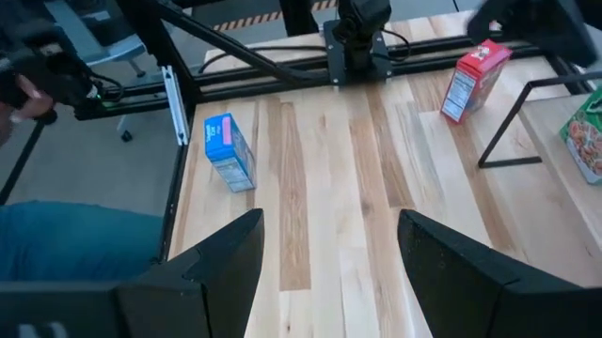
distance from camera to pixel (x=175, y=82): 23.6 inches.
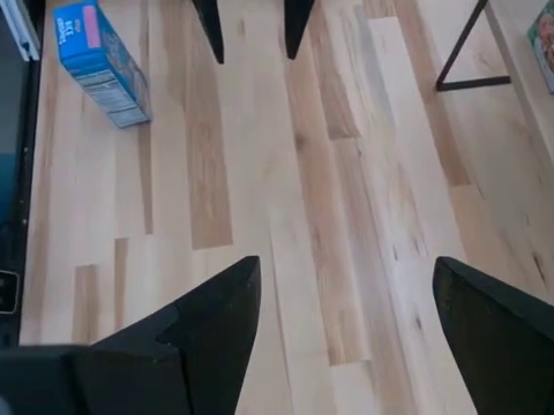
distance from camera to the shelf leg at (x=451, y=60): 17.0 inches.
